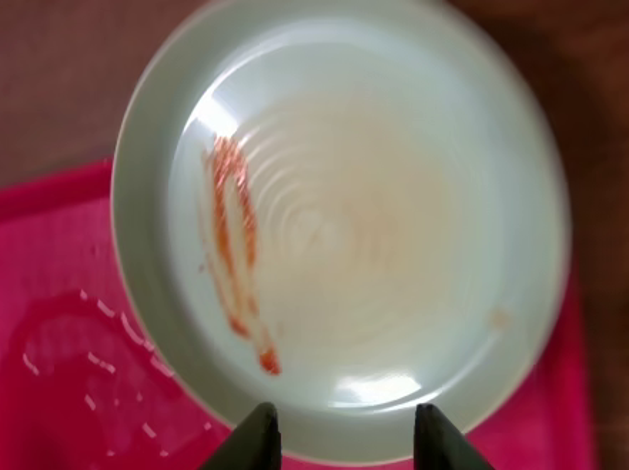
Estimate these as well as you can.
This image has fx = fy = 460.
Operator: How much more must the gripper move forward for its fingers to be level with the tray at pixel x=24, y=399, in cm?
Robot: 15.8 centimetres
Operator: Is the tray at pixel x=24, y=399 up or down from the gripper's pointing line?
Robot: down
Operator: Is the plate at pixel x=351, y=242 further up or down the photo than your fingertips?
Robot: up
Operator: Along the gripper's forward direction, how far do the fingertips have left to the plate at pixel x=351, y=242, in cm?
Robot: 10.7 centimetres
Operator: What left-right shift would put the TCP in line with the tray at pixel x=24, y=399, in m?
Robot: left 0.210 metres
